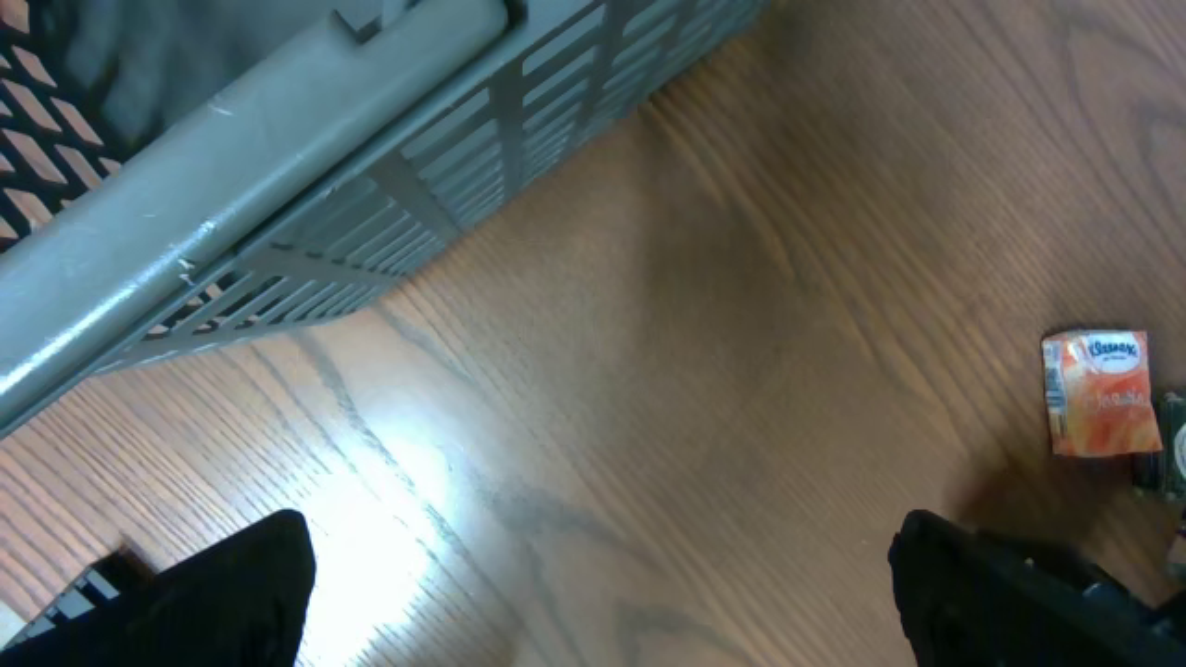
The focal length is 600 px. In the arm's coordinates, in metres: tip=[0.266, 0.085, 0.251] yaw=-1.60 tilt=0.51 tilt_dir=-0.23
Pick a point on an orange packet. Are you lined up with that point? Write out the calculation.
Orange packet: pixel (1101, 415)
Spot straight below the gripper: (545, 411)
Offset right in the picture ≈ 0.328 m
Offset up in the picture ≈ 0.001 m
Picture right, in the arm's axes = (cos(yaw), sin(yaw)) = (cos(-1.60), sin(-1.60)) = (-0.029, -1.000)
Picture up, in the arm's axes = (-sin(yaw), cos(yaw)) = (1.000, -0.029)
Move = offset right * picture right + offset up * picture up = 0.328 * (-0.029, -1.000) + 0.001 * (1.000, -0.029) = (-0.009, -0.328) m
Goal = tip + move = (0.266, 0.085) + (-0.009, -0.328) = (0.257, -0.243) m
Length of the move = sqrt((-0.009)^2 + (-0.328)^2) = 0.328 m
Lined up (within 0.02 m)? 0.328 >= 0.02, so no
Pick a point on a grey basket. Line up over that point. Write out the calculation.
Grey basket: pixel (302, 191)
Spot straight below the gripper: (545, 411)
Offset right in the picture ≈ -0.058 m
Offset up in the picture ≈ 0.064 m
Picture right, in the arm's axes = (cos(yaw), sin(yaw)) = (cos(-1.60), sin(-1.60)) = (-0.029, -1.000)
Picture up, in the arm's axes = (-sin(yaw), cos(yaw)) = (1.000, -0.029)
Move = offset right * picture right + offset up * picture up = -0.058 * (-0.029, -1.000) + 0.064 * (1.000, -0.029) = (0.066, 0.056) m
Goal = tip + move = (0.266, 0.085) + (0.066, 0.056) = (0.332, 0.141) m
Length of the move = sqrt(0.066^2 + 0.056^2) = 0.087 m
Lined up already (within 0.02 m)? 0.087 >= 0.02, so no
